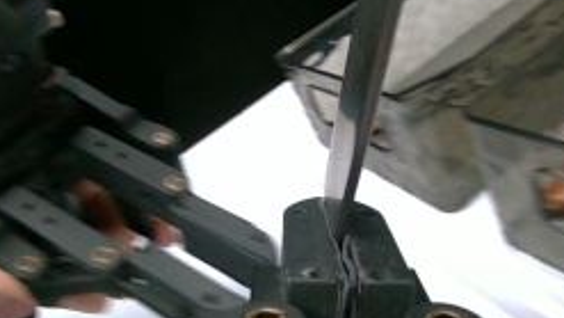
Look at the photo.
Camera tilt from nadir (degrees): 61°
